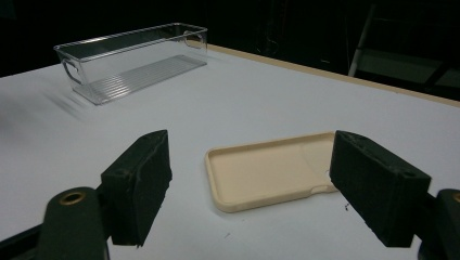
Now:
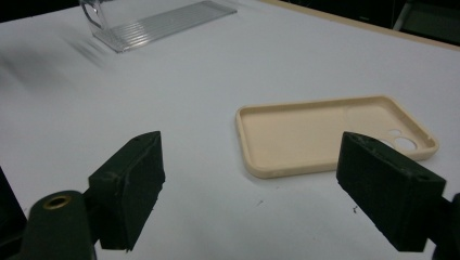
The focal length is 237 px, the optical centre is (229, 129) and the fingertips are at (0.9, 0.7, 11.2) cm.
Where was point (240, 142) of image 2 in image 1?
[209, 181]
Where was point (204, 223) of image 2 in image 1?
[176, 259]
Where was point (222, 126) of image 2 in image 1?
[193, 168]
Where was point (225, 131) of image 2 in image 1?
[195, 172]
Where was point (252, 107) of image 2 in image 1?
[219, 149]
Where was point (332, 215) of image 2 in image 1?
[293, 240]
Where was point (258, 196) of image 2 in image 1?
[226, 229]
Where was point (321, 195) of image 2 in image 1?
[283, 223]
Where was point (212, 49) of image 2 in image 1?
[184, 98]
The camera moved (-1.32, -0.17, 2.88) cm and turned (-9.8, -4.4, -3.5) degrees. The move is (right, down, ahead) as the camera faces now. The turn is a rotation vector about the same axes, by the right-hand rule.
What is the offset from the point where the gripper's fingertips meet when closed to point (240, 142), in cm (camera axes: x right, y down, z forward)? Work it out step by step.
Match in image 1: (209, 181)
Lens distortion: small
Corrected for the turn = (209, 181) rotated by (9.8, 4.4, 3.5) degrees = (226, 139)
Disparity in x = 226 - 240 = -14 px
Pixels from centre = 226 - 229 = -3 px
Depth = (focal length * move right - pixels from centre * move ahead) / disparity = (237 * (-1.32) - (-3) * 2.88) / (-14) = (-312.84 - (-8.64)) / (-14) = -304.2 / (-14) = 21.7 cm
Right of the camera = (x - centre x) * depth / focal length = (240 - 229) * 21.7 / 237 = 1.0 cm
Down from the camera = (y - centre y) * depth / focal length = (142 - 129) * 21.7 / 237 = 1.2 cm
From the fingertips = (right, down, depth) - fingertips = (1.0, 1.2, 21.7) - (0.9, 0.7, 11.2) = (0.1, 0.5, 10.5) cm
Between the fingers? no
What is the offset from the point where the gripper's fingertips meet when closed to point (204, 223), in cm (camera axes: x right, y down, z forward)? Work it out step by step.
Match in image 1: (176, 259)
Lens distortion: small
Corrected for the turn = (176, 259) rotated by (9.8, 4.4, 3.5) degrees = (192, 206)
Disparity in y = 206 - 223 = -17 px
Pixels from centre = 206 - 129 = 77 px
Depth = (focal length * move down - pixels from centre * move ahead) / disparity = (237 * (-0.17) - 77 * 2.88) / (-17) = (-40.29 - 221.76) / (-17) = -262.05 / (-17) = 15.4 cm
Right of the camera = (x - centre x) * depth / focal length = (204 - 229) * 15.4 / 237 = -1.6 cm
Down from the camera = (y - centre y) * depth / focal length = (223 - 129) * 15.4 / 237 = 6.1 cm
From the fingertips = (right, down, depth) - fingertips = (-1.6, 6.1, 15.4) - (0.9, 0.7, 11.2) = (-2.5, 5.4, 4.2) cm
Between the fingers? no
